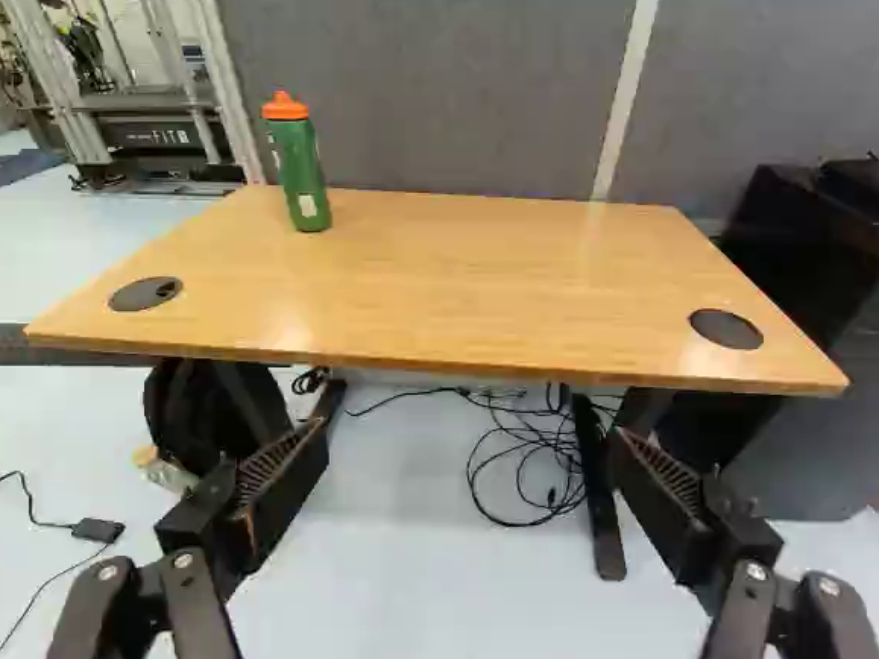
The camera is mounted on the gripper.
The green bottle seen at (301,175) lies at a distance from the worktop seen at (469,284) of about 0.361 m.
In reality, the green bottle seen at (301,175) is 0.070 m wide.
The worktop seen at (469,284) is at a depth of 0.578 m.
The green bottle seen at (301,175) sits 0.632 m from the camera.
